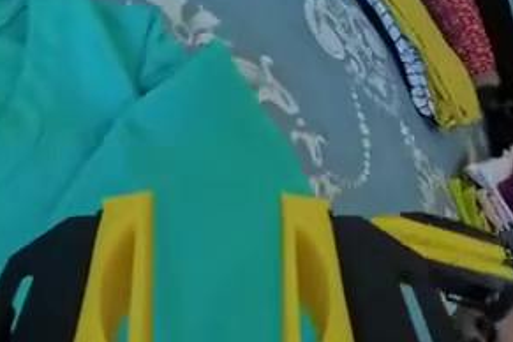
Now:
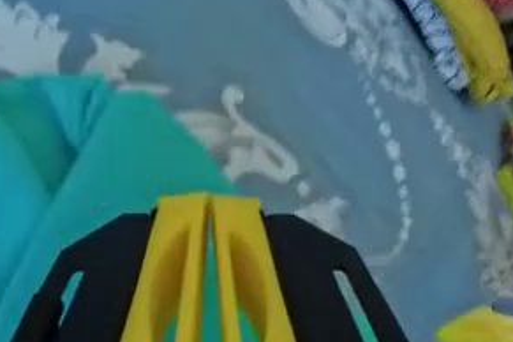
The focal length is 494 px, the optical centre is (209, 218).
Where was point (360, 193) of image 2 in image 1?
[336, 142]
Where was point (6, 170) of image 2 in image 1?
[164, 44]
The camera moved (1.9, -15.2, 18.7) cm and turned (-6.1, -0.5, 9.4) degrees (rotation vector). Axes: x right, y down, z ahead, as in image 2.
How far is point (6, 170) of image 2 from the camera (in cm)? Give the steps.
In image 1: (164, 44)
Lens distortion: too large to triangulate
Depth by eye: about 17.7 cm
